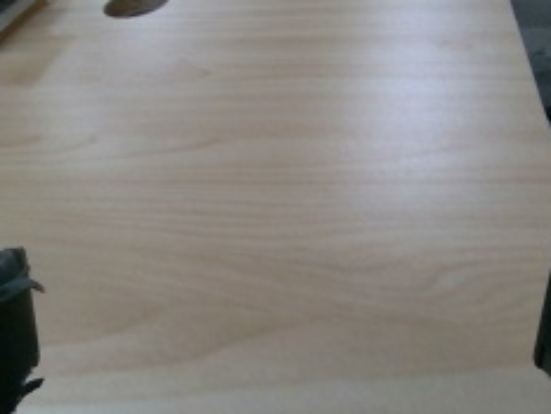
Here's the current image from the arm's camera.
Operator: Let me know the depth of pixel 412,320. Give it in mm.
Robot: 172 mm.
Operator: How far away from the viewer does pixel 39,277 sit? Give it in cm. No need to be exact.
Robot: 20 cm.
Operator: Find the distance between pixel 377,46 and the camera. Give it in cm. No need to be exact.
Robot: 30 cm.
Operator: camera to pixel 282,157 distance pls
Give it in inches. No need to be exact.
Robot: 9 in.
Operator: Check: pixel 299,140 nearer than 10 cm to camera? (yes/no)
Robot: No.
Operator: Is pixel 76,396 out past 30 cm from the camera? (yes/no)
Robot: No.
